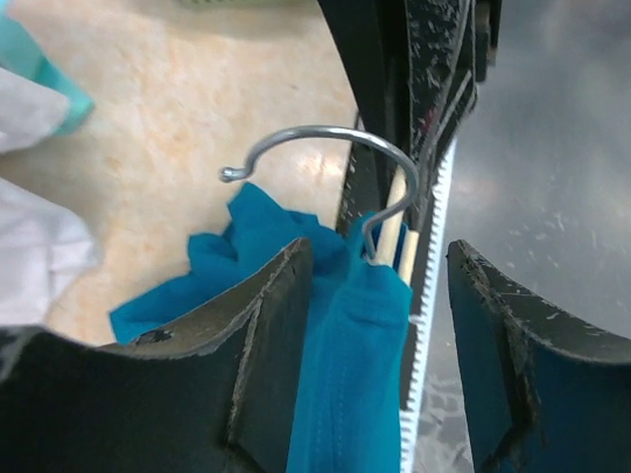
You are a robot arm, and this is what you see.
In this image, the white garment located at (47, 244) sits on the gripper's left.
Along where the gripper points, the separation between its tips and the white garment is 6.3 inches.
